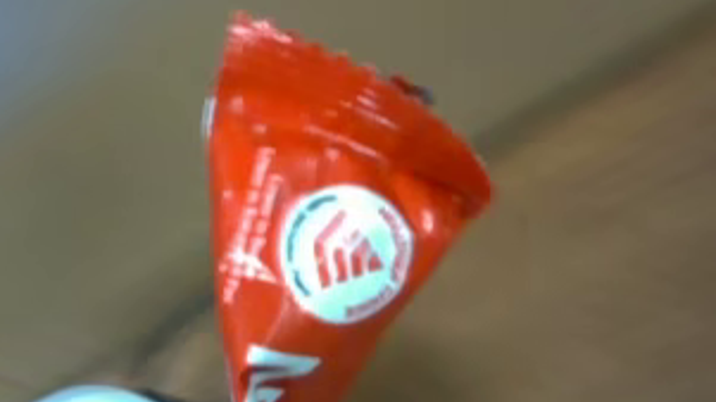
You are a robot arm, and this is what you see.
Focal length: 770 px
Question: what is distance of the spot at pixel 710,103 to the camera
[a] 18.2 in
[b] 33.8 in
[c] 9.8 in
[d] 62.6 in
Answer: [c]

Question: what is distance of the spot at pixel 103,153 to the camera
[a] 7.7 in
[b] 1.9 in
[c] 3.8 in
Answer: [a]

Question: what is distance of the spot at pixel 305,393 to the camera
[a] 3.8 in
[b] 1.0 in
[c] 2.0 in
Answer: [a]

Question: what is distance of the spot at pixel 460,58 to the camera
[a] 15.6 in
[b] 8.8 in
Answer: [b]

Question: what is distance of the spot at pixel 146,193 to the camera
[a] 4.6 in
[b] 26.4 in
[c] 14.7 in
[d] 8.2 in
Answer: [d]

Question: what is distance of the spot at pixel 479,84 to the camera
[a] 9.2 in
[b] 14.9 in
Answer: [a]

